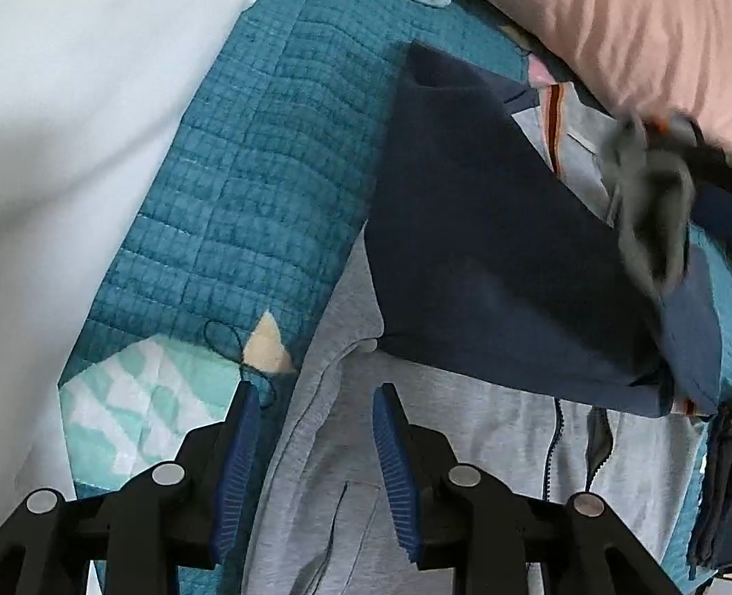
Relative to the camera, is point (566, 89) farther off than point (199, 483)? Yes
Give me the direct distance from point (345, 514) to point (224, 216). 152 mm
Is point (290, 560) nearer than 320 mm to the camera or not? Yes
